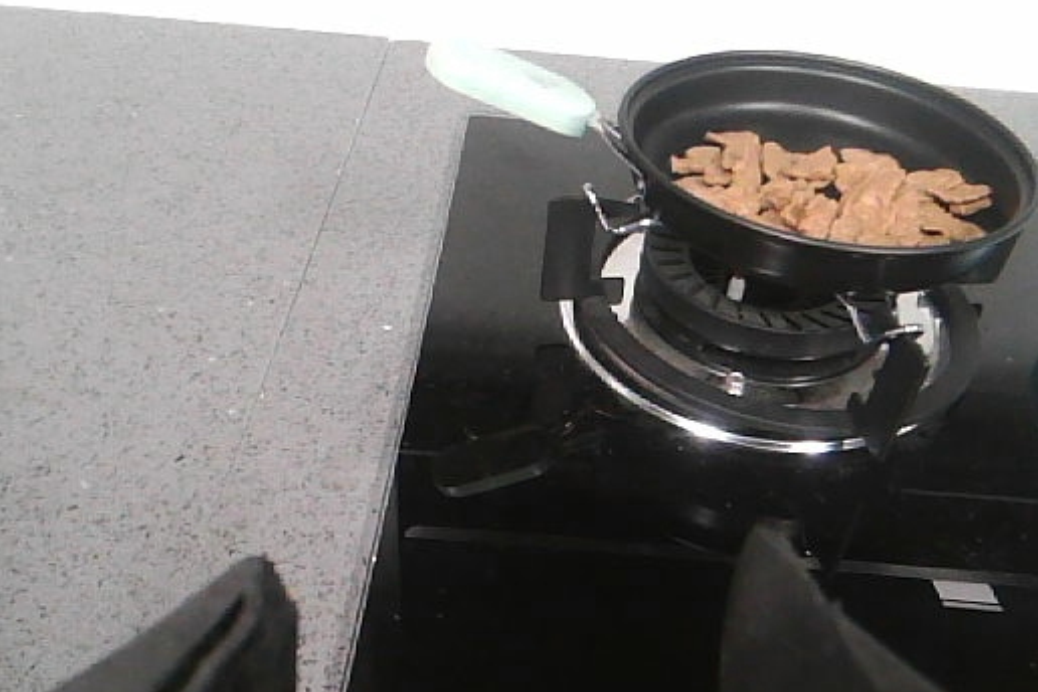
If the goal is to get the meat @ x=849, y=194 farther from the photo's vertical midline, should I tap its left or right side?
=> Left
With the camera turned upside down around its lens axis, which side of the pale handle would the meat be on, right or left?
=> Left
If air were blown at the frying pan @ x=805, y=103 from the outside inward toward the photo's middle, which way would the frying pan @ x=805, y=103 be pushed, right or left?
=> Left
